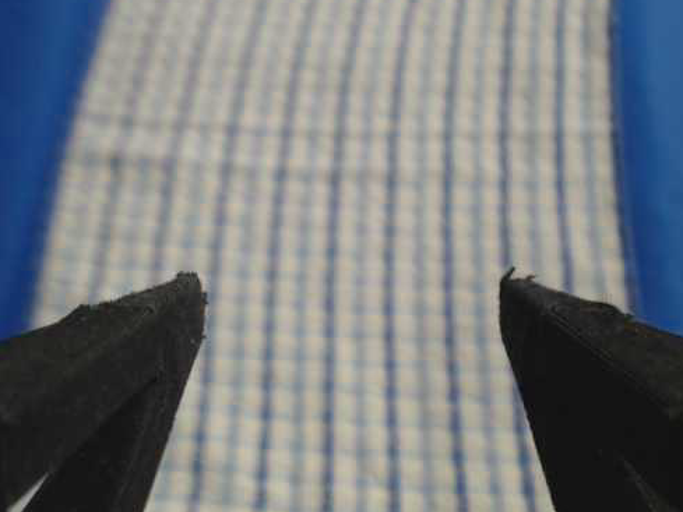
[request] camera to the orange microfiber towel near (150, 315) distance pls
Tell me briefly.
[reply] This photo doesn't show any orange microfiber towel.
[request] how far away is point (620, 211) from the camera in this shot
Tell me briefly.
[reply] Maybe 0.424 m.
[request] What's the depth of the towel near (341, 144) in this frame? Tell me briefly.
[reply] About 0.448 m.
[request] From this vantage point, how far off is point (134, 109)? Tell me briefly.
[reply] Maybe 0.461 m.
